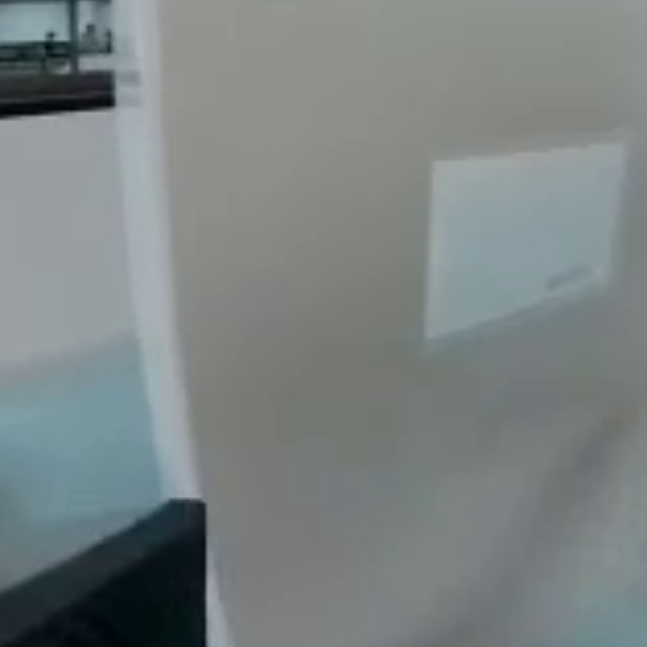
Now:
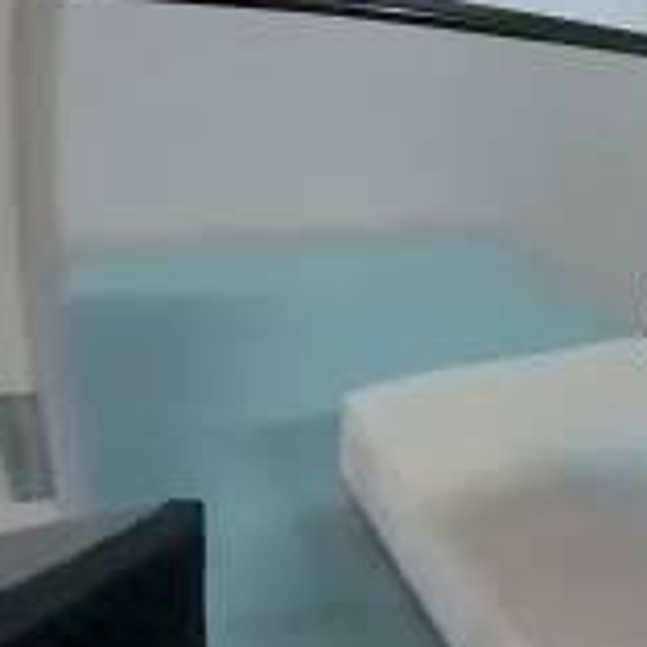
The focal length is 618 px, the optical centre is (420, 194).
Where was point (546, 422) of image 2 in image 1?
out of view
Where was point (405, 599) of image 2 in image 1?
out of view
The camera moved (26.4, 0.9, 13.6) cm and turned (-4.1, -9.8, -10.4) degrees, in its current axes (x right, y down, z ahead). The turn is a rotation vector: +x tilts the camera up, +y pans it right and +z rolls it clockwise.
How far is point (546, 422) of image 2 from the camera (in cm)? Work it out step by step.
In image 1: out of view, so can't triangulate
Depth by eye ≈ 33.8 cm
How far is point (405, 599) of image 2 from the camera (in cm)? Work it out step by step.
In image 1: out of view, so can't triangulate
Depth by eye ≈ 27.7 cm
